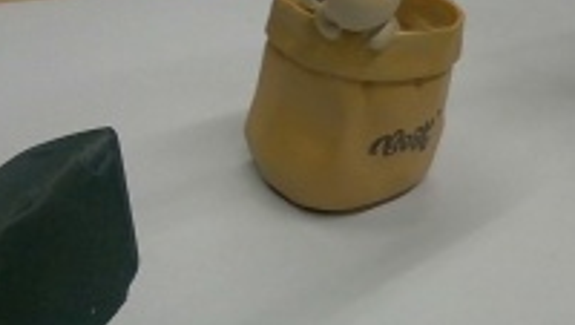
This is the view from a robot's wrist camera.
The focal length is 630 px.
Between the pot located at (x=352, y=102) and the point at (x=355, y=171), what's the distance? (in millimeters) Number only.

29

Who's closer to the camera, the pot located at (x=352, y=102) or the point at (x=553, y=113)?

pot located at (x=352, y=102)

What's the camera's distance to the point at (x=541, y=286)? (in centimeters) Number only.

22.9

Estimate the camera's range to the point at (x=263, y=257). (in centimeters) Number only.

23.4

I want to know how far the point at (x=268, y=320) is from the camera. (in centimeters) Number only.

20.8

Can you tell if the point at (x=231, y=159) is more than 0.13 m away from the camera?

yes

